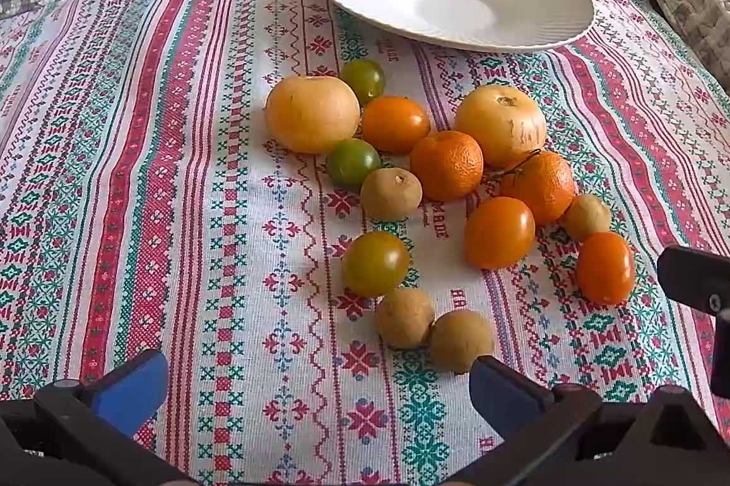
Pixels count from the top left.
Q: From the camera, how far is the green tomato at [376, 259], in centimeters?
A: ~20.1 cm
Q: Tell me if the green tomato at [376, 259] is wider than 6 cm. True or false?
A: False
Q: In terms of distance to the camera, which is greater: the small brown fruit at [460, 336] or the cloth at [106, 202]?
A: The cloth
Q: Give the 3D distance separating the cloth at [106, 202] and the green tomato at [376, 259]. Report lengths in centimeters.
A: ~15.7 cm
